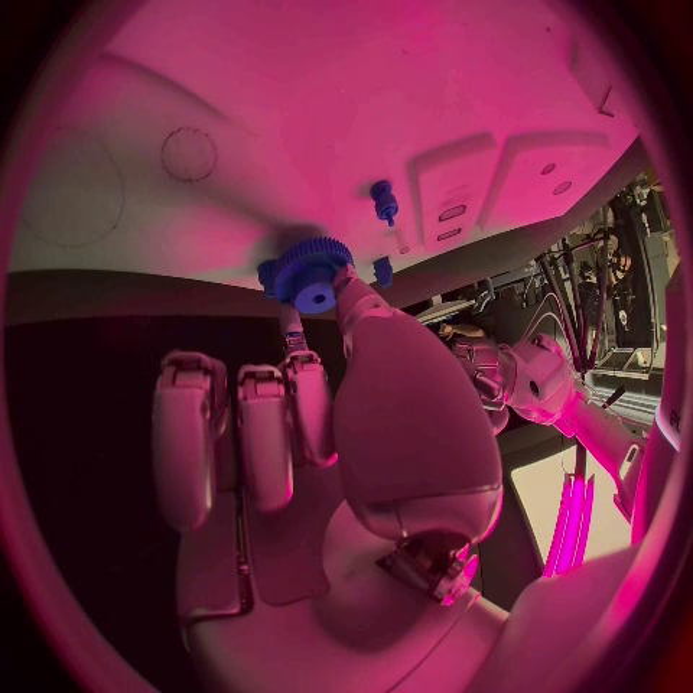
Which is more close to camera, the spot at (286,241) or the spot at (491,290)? spot at (286,241)
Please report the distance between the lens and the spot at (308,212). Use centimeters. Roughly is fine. 11
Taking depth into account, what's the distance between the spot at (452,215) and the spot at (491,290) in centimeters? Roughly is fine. 126
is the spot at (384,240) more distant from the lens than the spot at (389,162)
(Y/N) Y
